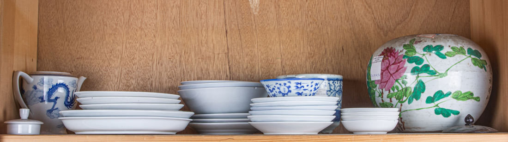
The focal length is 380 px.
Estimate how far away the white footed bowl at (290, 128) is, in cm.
74.2
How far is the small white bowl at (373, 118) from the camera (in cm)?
77.1
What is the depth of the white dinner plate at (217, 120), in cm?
86.2
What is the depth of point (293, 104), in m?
0.743
